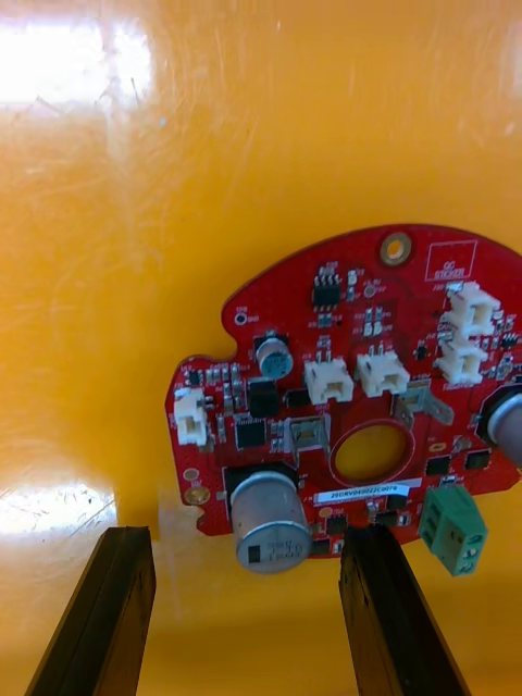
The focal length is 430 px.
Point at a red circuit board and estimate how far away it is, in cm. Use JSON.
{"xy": [412, 302], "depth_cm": 8.5}
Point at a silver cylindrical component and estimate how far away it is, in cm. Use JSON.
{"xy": [269, 523], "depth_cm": 8.6}
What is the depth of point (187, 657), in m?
0.121
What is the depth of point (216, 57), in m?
0.076
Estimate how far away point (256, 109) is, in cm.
8.0
